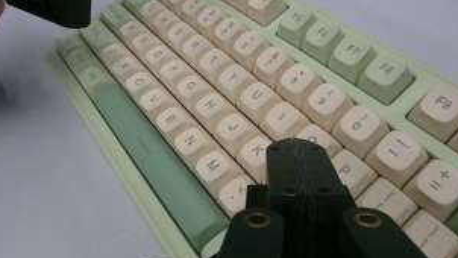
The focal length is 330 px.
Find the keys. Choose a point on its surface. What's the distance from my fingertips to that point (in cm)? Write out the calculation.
Where the fingertips would meet: at (289, 163), depth: about 11.2 cm
Keys: at (246, 99), depth: about 16.1 cm
Forward = object depth - fingertip depth = 16.1 - 11.2 = 4.9 cm
Right of the fingertips: about -1.7 cm
Down from the fingertips: about -2.8 cm
Distance = sqrt(forward^2 + right^2 + down^2) = sqrt(4.9^2 + (-1.7)^2 + (-2.8)^2) = 5.9 cm
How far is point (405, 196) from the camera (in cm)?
12.0
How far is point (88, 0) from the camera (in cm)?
17.5
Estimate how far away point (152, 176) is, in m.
0.153
